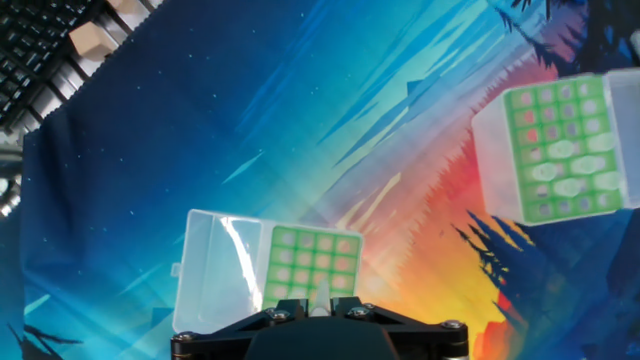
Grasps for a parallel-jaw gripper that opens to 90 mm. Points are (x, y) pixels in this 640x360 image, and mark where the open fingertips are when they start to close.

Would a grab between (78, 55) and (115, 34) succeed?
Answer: Yes

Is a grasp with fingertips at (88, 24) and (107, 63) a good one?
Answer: Yes

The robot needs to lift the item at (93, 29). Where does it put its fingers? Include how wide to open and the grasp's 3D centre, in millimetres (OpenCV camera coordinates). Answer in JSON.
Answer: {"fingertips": [[94, 75], [101, 15]], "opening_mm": 76, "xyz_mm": [-283, -177, 568]}

